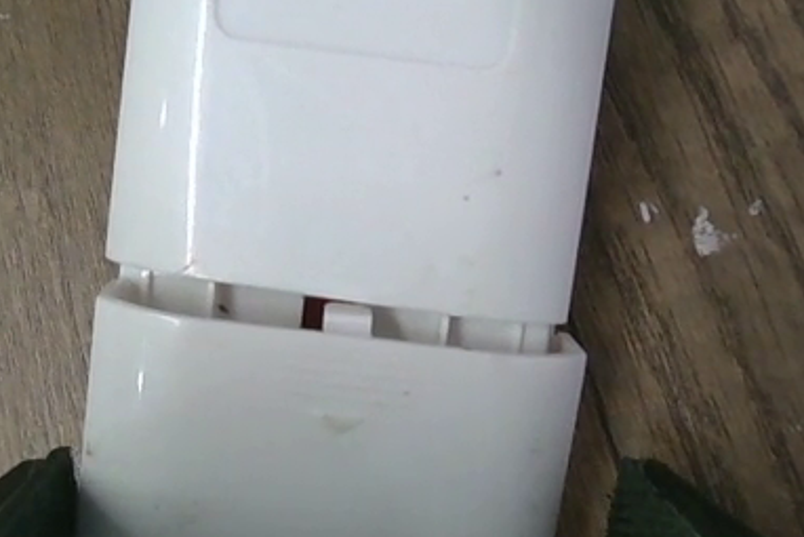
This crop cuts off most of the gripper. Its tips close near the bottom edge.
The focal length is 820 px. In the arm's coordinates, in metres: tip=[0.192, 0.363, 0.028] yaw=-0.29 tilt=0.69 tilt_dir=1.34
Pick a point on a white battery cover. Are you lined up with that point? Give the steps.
White battery cover: at (325, 470)
Spot straight below the gripper: (375, 511)
Gap right in the image ~ -0.005 m
Gap up in the image ~ 0.005 m
Image right, in the arm's axes = (cos(yaw), sin(yaw)) = (cos(-0.29), sin(-0.29)) = (0.958, -0.286)
Image up, in the arm's axes = (-sin(yaw), cos(yaw)) = (0.286, 0.958)
Move = gap right * image right + gap up * image up = -0.005 * (0.958, -0.286) + 0.005 * (0.286, 0.958) = (-0.003, 0.006) m
New position = tip + move = (0.192, 0.363) + (-0.003, 0.006) = (0.189, 0.369) m
Distance to move = sqrt((-0.003)**2 + 0.006**2) = 0.007 m
Lined up (within 0.02 m)? 0.007 < 0.02, so yes
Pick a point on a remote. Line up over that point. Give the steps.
Remote: at (390, 26)
Spot straight below the gripper: (375, 511)
Gap right in the image ~ 0.003 m
Gap up in the image ~ 0.051 m
Image right, in the arm's axes = (cos(yaw), sin(yaw)) = (cos(-0.29), sin(-0.29)) = (0.958, -0.286)
Image up, in the arm's axes = (-sin(yaw), cos(yaw)) = (0.286, 0.958)
Move = gap right * image right + gap up * image up = 0.003 * (0.958, -0.286) + 0.051 * (0.286, 0.958) = (0.017, 0.048) m
New position = tip + move = (0.192, 0.363) + (0.017, 0.048) = (0.209, 0.411) m
Distance to move = sqrt(0.017**2 + 0.048**2) = 0.051 m
Lined up before moving (within 0.02 m)? 0.051 >= 0.02, so no
